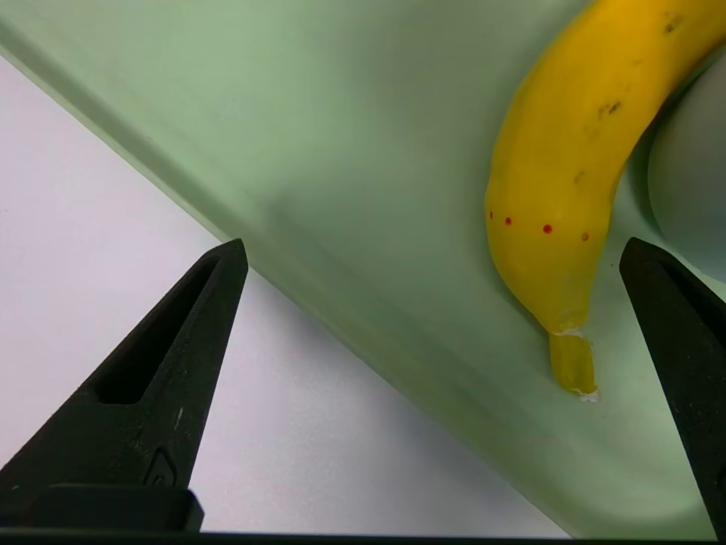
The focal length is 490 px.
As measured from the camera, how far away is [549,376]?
0.151 meters

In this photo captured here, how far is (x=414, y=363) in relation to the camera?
0.523ft

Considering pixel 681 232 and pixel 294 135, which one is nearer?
pixel 681 232

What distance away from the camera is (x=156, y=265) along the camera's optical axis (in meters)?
0.179

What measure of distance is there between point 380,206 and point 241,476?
0.105 metres

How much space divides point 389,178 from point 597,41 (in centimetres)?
7.1

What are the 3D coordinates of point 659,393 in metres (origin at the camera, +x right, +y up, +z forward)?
(0.091, -0.037, 0.145)

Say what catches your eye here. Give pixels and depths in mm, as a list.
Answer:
- banana [567, 167]: 120 mm

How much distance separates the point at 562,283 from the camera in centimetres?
12.9

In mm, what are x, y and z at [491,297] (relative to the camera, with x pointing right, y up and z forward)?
(41, -8, 155)

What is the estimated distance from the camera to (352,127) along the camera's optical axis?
0.163 m

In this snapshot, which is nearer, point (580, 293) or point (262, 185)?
point (580, 293)

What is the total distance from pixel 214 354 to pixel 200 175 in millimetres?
91

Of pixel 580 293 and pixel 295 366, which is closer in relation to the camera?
pixel 580 293

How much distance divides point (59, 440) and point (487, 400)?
0.120m

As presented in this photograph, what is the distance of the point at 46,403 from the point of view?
0.612 ft

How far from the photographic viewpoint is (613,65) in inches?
4.51

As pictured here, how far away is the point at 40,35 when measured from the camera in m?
0.184
